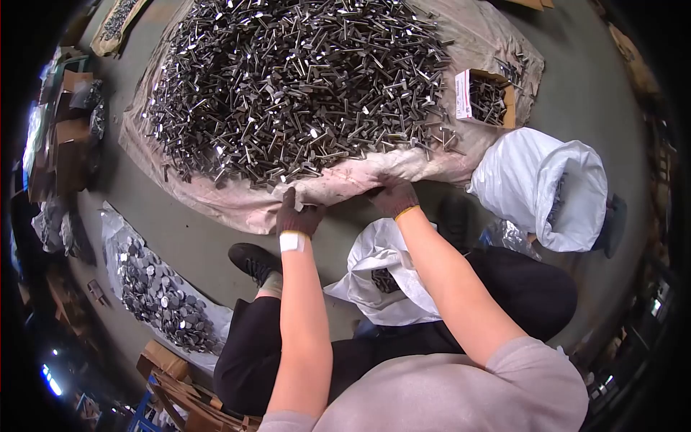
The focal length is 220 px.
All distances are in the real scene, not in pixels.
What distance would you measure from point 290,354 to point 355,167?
1.285 feet

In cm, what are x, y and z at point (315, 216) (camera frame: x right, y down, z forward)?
(-7.4, -0.6, 48.5)

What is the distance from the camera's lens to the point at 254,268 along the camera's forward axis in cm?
55.0

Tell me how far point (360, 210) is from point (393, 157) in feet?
0.491

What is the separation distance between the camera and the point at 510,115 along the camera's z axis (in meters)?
0.421

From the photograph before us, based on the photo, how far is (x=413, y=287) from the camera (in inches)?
16.00

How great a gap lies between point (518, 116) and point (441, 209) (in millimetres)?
407

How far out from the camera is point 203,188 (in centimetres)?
54.2

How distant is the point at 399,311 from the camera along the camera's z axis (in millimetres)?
475

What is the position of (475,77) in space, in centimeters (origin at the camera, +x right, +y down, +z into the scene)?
(32.0, -35.9, 40.2)

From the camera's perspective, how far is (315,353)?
0.910 ft

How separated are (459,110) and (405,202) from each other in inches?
11.48

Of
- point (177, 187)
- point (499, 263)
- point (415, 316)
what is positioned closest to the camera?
point (499, 263)

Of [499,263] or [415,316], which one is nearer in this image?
[499,263]

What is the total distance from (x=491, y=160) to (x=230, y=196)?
0.705 meters

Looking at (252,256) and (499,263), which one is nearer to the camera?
(499,263)

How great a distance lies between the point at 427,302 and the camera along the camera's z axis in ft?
1.276

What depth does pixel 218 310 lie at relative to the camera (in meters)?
0.703

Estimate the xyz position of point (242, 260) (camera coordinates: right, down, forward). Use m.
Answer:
(-0.298, 0.114, 0.557)

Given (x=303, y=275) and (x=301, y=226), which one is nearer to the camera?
(x=303, y=275)

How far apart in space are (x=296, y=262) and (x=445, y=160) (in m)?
0.417

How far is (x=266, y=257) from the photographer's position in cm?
56.9

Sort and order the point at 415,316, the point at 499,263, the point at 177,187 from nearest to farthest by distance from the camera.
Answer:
the point at 499,263 < the point at 415,316 < the point at 177,187
